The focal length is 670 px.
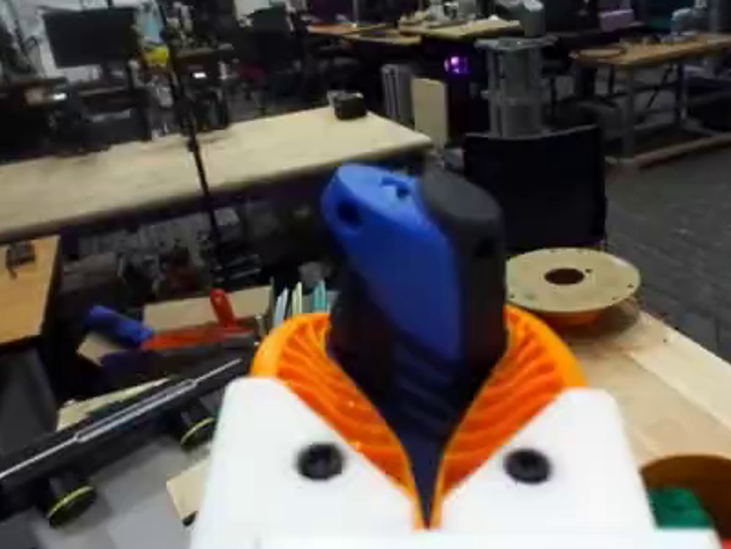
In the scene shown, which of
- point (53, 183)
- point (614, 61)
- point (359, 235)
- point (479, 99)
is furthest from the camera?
point (479, 99)

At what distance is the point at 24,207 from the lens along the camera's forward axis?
2175mm

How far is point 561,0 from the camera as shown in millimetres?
4499

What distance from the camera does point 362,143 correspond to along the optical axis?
2.376 meters

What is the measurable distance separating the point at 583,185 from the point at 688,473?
1564 millimetres

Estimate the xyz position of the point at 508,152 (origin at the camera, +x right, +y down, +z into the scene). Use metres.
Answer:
(0.413, -0.350, 1.899)

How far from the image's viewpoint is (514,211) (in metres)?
1.961

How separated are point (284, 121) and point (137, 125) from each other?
70.6 centimetres

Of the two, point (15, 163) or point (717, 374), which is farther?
point (15, 163)

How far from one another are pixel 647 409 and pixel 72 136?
282.5 cm

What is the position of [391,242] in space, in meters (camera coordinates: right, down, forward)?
(0.006, -0.008, 0.158)

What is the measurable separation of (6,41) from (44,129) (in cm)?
94.1

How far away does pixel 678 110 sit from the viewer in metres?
4.737

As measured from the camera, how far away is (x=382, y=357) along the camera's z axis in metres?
0.169

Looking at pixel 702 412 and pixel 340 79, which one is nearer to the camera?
pixel 702 412

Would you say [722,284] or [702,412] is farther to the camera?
[722,284]

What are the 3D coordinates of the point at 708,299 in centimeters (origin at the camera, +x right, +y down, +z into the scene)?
(141.2, 10.1, 266.9)

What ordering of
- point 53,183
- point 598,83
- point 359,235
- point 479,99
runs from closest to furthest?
point 359,235
point 53,183
point 479,99
point 598,83

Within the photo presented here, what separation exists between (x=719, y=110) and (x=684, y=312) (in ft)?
9.188

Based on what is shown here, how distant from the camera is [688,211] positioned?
11.561ft

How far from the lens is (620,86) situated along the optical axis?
15.758 feet

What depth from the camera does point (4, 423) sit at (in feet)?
4.085

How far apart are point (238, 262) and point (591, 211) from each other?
4.172 ft
